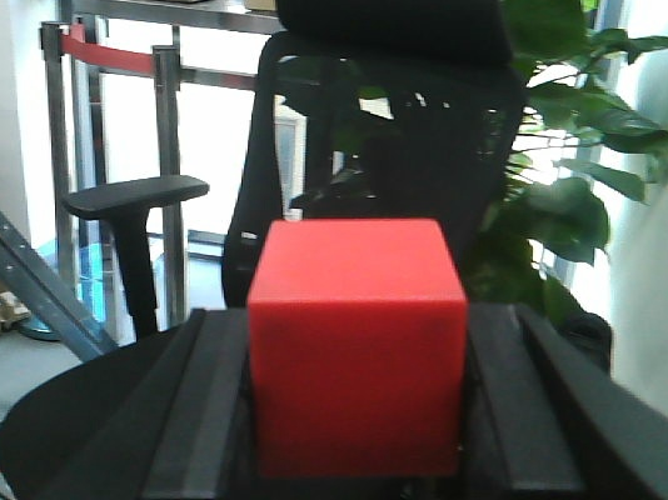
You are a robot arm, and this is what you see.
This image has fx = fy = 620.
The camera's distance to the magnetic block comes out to 88 mm.
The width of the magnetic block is 32 mm.
